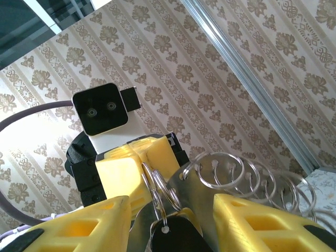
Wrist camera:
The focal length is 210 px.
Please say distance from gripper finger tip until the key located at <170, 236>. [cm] 1.5cm
